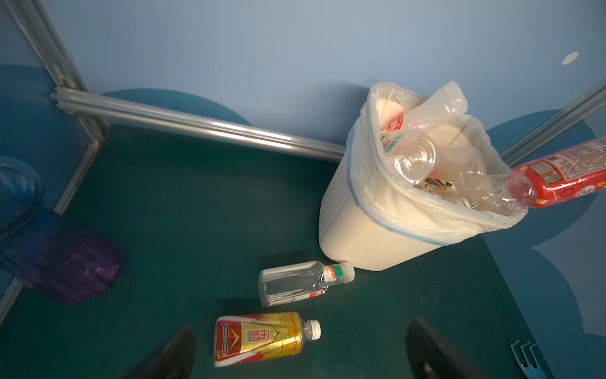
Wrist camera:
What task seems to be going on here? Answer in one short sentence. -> Empty-looking bottles seem to be getting collected into a lined bin.
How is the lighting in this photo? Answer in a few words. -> Fairly dim, with dark edges
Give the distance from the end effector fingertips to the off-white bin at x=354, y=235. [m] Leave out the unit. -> 0.304
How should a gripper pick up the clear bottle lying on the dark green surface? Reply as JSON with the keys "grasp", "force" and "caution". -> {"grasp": "close the fingers across the middle of the body", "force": "gentle", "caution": "it may roll if nudged"}
